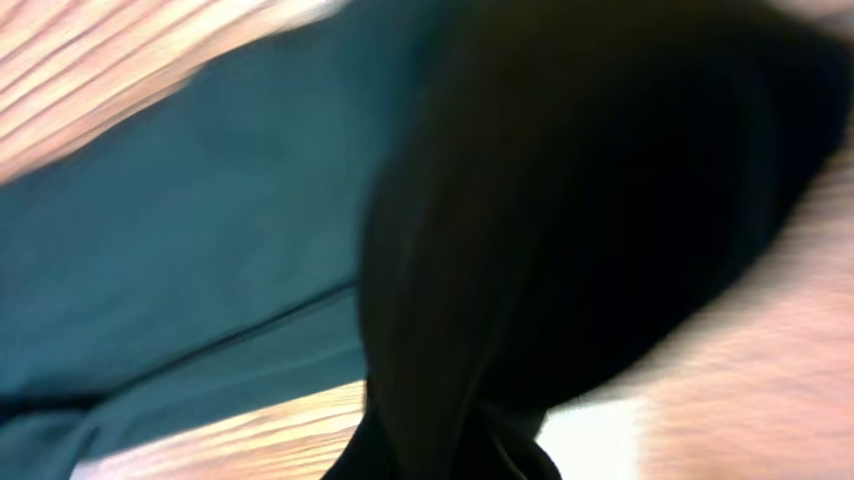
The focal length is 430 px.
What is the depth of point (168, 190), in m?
0.189
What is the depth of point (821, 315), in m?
0.169
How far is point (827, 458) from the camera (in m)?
0.203
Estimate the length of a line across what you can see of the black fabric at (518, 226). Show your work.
Actual size ≈ 13.8 cm
Endpoints: (394, 159), (687, 318)
Size in the image = √((687 - 394)² + (318 - 159)²) = 333 px
